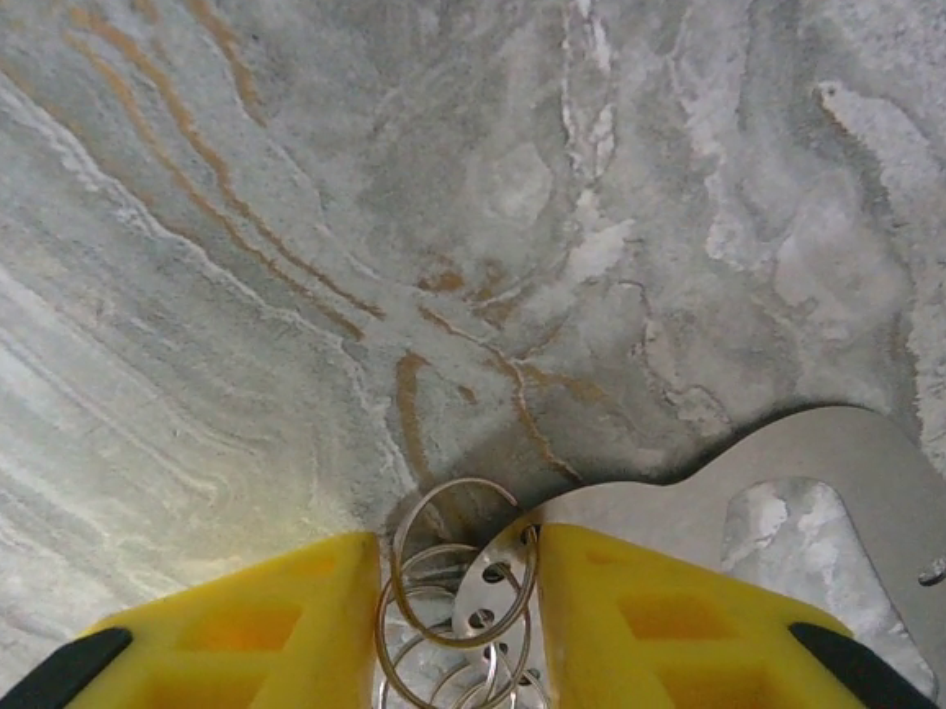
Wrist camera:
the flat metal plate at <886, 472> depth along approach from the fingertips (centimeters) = 1.7
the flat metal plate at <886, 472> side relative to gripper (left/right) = right
